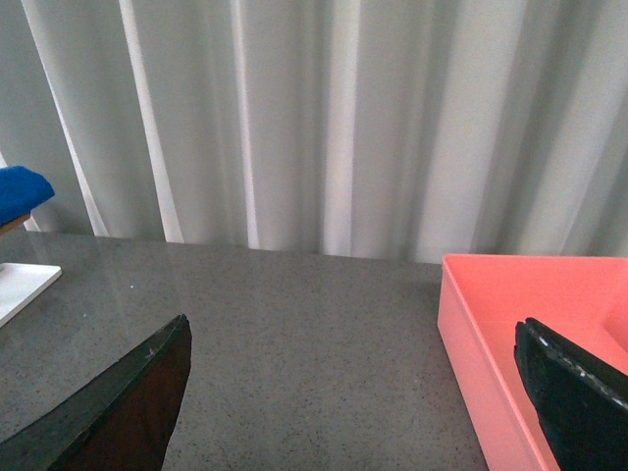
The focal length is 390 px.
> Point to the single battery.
No single battery visible
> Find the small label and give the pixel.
Small label not visible
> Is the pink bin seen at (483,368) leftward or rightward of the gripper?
right
